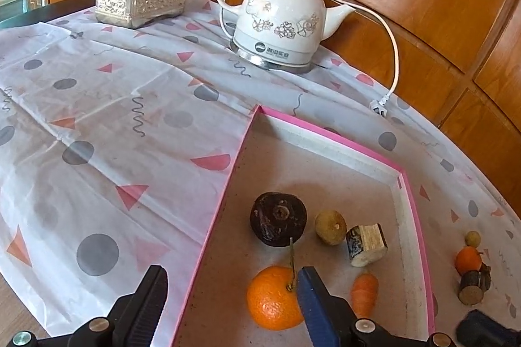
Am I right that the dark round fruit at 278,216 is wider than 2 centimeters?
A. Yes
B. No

A

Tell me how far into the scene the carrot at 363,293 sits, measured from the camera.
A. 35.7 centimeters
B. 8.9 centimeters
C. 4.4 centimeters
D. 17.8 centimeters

D

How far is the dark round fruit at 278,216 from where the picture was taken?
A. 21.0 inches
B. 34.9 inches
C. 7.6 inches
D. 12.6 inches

C

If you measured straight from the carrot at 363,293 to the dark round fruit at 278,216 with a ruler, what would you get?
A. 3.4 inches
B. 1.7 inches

A

